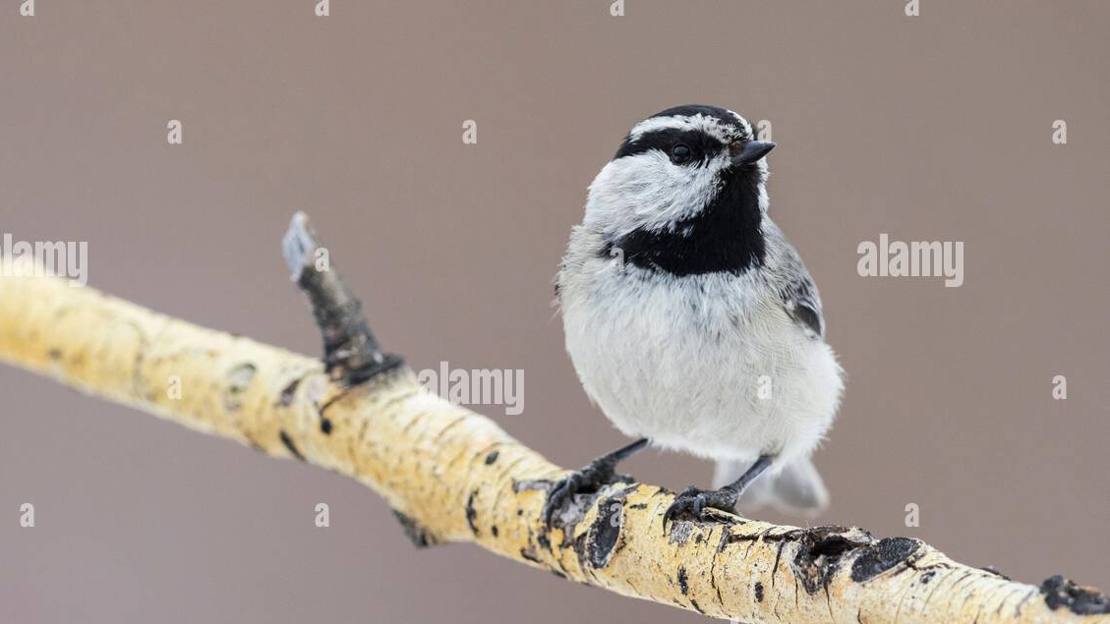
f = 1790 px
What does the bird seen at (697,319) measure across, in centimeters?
About 5.2 centimeters, judging by the image.

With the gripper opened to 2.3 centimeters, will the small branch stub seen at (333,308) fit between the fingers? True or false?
True

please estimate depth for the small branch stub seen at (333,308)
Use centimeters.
36.0 centimeters.

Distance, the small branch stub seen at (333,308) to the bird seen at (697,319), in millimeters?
Estimated: 73 millimeters.

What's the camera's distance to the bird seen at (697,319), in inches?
About 13.9 inches.

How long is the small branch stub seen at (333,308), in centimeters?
I'd say 3.6 centimeters.

